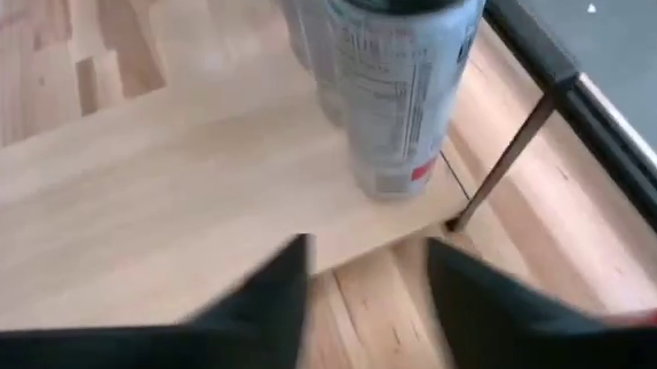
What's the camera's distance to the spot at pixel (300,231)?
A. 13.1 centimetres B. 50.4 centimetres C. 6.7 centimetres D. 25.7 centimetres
D.
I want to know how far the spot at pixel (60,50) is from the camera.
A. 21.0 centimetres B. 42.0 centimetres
B.
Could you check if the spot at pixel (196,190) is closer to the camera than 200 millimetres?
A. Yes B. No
B.
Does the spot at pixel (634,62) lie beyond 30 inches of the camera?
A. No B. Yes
B.
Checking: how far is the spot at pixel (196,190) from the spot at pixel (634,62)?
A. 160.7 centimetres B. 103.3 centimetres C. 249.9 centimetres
A.
